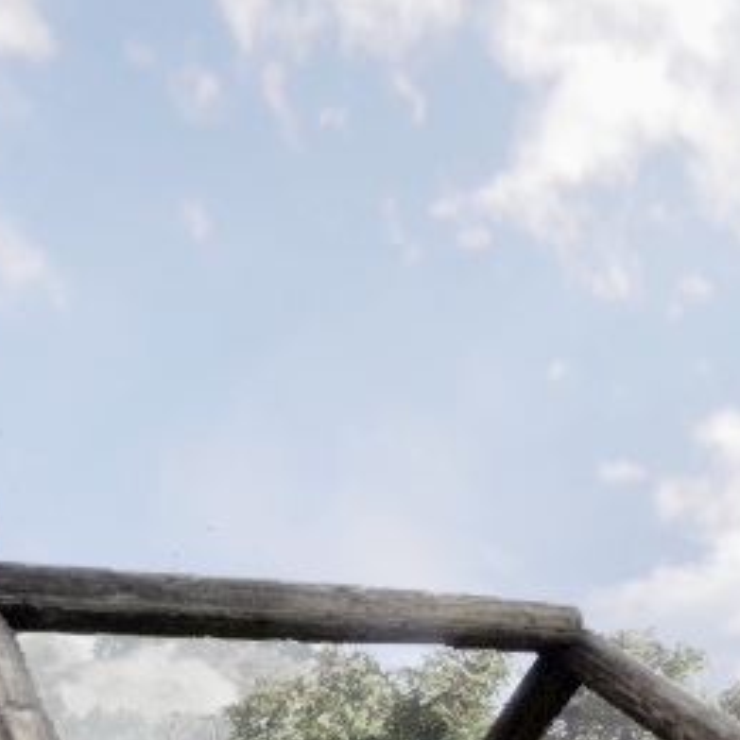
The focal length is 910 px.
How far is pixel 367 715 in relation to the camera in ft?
78.6

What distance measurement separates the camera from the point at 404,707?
2466cm

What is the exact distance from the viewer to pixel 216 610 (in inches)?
247

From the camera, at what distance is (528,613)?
7.32 metres

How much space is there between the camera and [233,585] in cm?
643

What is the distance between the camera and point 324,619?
21.6 ft

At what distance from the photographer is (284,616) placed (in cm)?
646

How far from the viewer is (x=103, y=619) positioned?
5.99 m
